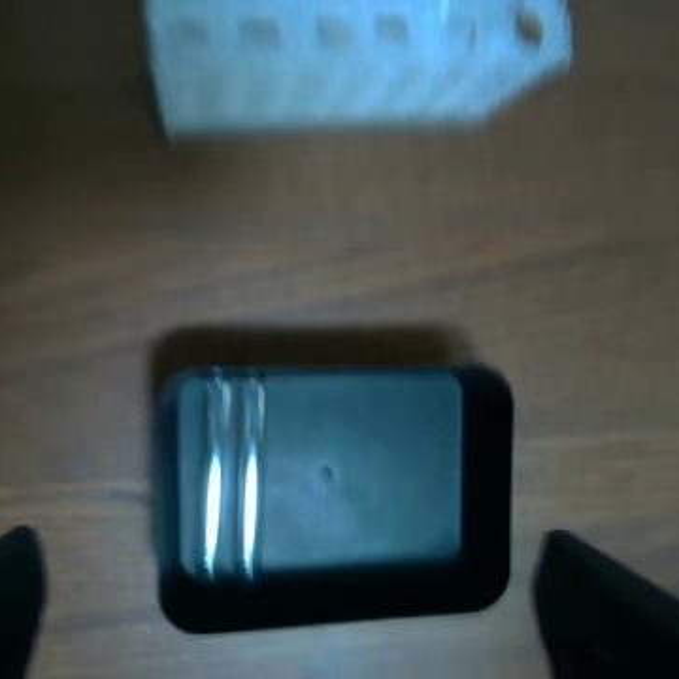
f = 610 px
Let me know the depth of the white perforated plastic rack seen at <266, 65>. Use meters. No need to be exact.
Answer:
0.26 m.
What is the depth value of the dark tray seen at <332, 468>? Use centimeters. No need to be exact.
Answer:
35 cm.
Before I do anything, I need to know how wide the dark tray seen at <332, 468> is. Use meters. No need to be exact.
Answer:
0.19 m.
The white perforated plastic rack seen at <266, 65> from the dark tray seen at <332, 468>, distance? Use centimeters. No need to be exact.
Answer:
21 cm.
